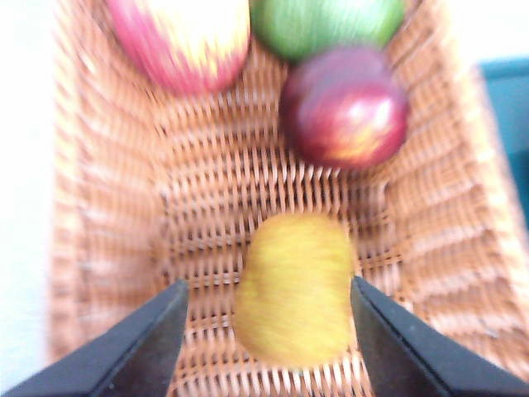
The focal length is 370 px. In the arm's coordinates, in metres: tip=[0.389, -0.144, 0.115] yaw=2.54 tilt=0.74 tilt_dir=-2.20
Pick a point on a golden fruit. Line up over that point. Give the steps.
Golden fruit: pixel (293, 289)
Going straight down, the gripper lands at: (271, 303)
Gap right in the image ≈ 0.010 m
Gap up in the image ≈ 0.005 m
Image right, in the arm's axes = (cos(yaw), sin(yaw)) = (cos(2.54), sin(2.54)) = (-0.824, 0.566)
Image up, in the arm's axes = (-sin(yaw), cos(yaw)) = (-0.566, -0.824)
Move = gap right * image right + gap up * image up = 0.010 * (-0.824, 0.566) + 0.005 * (-0.566, -0.824) = (-0.011, 0.002) m
Goal = tip + move = (0.389, -0.144) + (-0.011, 0.002) = (0.378, -0.142) m
Length of the move = sqrt((-0.011)^2 + 0.002^2) = 0.011 m
Lined up already (within 0.02 m)? 0.011 < 0.02, so yes
